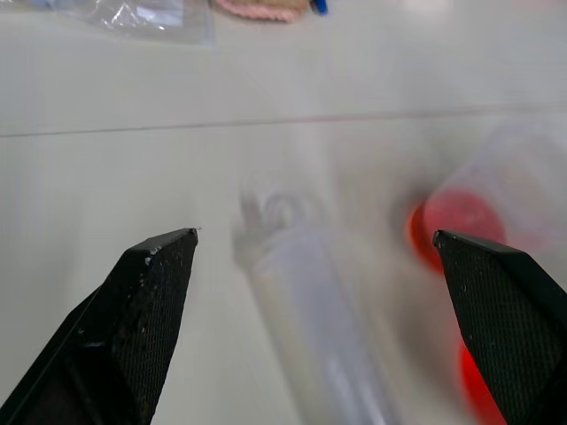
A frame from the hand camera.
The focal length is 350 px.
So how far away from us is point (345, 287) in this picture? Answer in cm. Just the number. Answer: 23.4
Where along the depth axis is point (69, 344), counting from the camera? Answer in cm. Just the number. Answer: 5.6
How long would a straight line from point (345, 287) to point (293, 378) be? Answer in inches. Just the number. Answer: 2.6
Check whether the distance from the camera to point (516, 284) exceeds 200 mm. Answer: no
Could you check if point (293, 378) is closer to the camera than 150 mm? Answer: no
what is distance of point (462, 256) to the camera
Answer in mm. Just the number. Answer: 87
